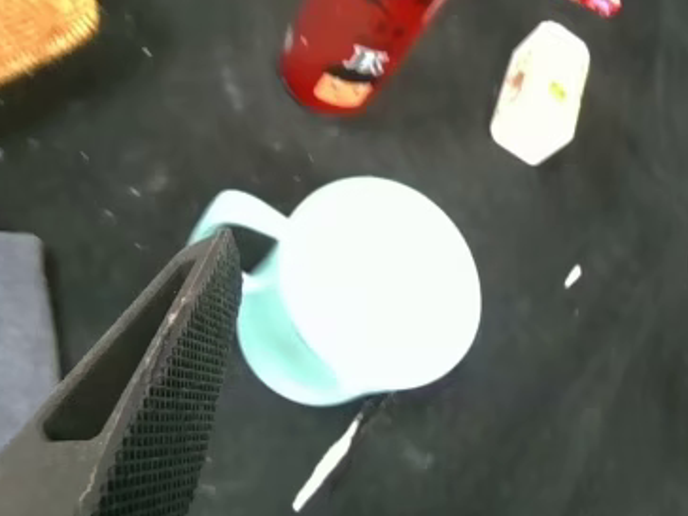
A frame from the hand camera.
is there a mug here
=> Yes.
